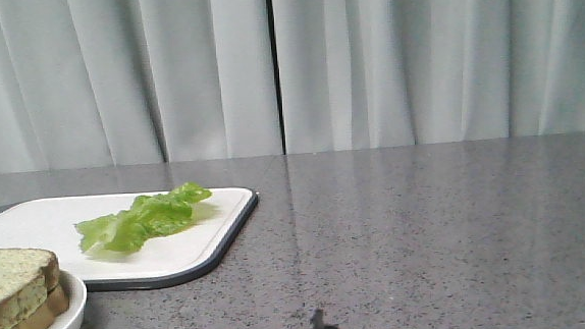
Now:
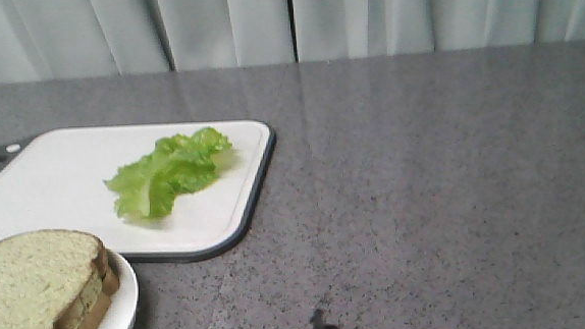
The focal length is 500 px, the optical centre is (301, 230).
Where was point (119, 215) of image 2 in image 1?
[84, 251]
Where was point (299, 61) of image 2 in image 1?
[286, 154]
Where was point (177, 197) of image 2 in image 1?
[149, 239]
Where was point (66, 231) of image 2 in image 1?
[21, 249]
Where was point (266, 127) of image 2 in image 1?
[249, 191]
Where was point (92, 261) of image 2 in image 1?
[40, 268]
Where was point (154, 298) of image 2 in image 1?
[104, 320]
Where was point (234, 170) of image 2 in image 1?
[212, 219]
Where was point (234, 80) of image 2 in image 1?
[224, 167]
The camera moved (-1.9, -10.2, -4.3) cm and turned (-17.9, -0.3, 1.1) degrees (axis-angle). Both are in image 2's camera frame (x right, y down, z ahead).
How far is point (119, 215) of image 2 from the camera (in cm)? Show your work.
Same point in image 1: (84, 251)
Lens distortion: small
Corrected for the turn = (84, 251) rotated by (17.9, 0.3, -1.1) degrees = (78, 96)
Disparity in y = 96 - 215 = -119 px
Pixels from centre = 96 - 230 = -134 px
Depth = (focal length * move down - pixels from centre * move ahead) / disparity = (500 * (-10.2) - (-134) * (-4.3)) / (-119) = (-5100 - 576.2) / (-119) = -5676.2 / (-119) = 47.7 cm
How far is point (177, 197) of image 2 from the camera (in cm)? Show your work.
Same point in image 1: (149, 239)
Lens distortion: small
Corrected for the turn = (149, 239) rotated by (17.9, 0.3, -1.1) degrees = (144, 82)
Disparity in y = 82 - 197 = -115 px
Pixels from centre = 82 - 230 = -148 px
Depth = (focal length * move down - pixels from centre * move ahead) / disparity = (500 * (-10.2) - (-148) * (-4.3)) / (-115) = (-5100 - 636.4) / (-115) = -5736.4 / (-115) = 49.9 cm
